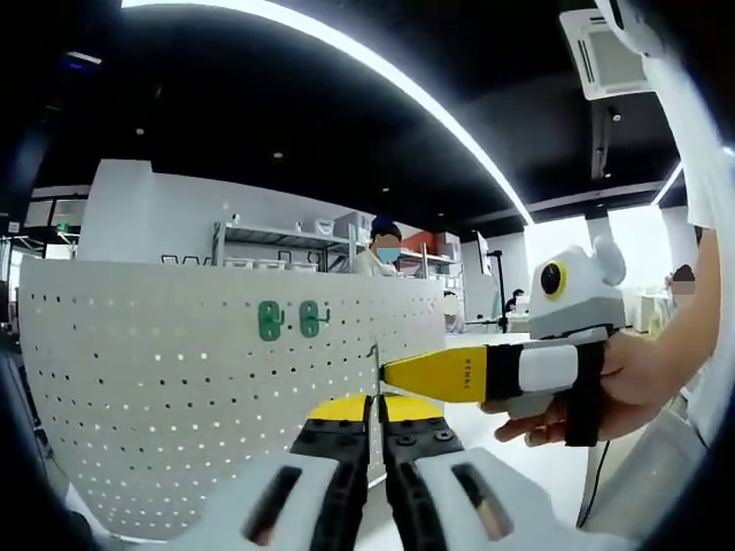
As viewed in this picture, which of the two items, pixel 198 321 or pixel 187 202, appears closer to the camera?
pixel 198 321

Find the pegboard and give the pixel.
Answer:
(172,402)

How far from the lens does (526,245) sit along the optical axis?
497.4 centimetres

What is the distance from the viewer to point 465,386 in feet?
0.31

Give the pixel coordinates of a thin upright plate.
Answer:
[378, 382]

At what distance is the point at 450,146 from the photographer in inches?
100.41

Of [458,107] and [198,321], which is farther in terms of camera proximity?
[458,107]

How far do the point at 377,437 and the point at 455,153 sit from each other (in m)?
3.20

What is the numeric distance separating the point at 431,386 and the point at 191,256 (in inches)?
107.67

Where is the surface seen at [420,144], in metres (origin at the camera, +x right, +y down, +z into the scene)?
(0.587, -1.598, 2.499)

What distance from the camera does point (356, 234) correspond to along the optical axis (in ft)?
9.65

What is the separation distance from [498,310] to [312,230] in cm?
235.9

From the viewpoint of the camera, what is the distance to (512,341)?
1.41 meters

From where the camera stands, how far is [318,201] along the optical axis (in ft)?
10.74

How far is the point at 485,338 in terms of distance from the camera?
168.3 cm

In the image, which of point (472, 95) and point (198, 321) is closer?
point (198, 321)

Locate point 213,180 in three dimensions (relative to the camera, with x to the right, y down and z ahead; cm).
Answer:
(-183.5, -115.4, 221.9)

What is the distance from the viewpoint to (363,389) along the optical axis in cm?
33.0

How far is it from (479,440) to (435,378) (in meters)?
0.50
